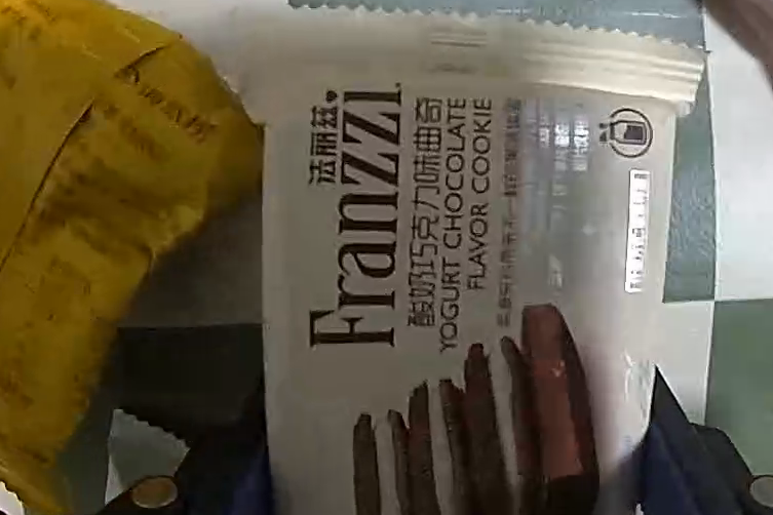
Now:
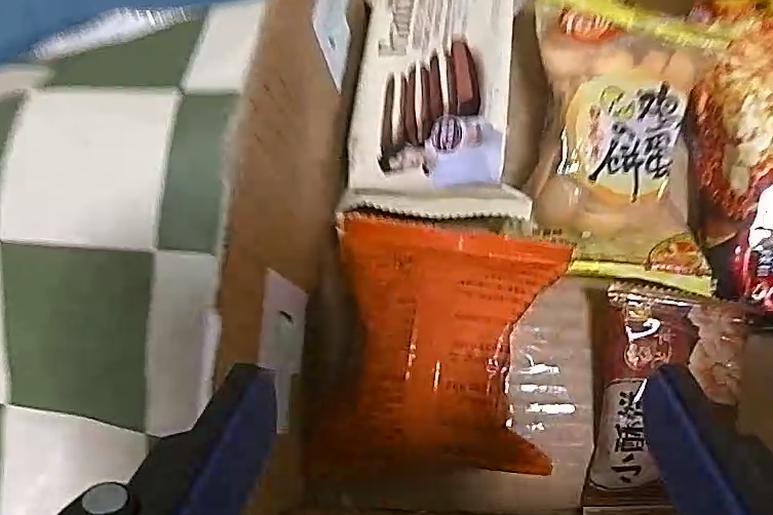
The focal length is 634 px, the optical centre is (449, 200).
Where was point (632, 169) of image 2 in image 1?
out of view
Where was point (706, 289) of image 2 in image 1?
out of view
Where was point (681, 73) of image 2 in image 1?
out of view
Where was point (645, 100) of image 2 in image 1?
out of view
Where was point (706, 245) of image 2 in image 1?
out of view
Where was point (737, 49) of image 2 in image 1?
out of view
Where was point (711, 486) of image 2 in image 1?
on the gripper
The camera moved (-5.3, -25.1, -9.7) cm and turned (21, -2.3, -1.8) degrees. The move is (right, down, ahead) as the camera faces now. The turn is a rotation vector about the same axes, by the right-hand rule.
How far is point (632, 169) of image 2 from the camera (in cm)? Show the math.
Match in image 1: out of view, so can't triangulate
Depth ≈ 22.4 cm
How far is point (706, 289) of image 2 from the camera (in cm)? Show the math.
Match in image 1: out of view, so can't triangulate
Depth ≈ 22.3 cm
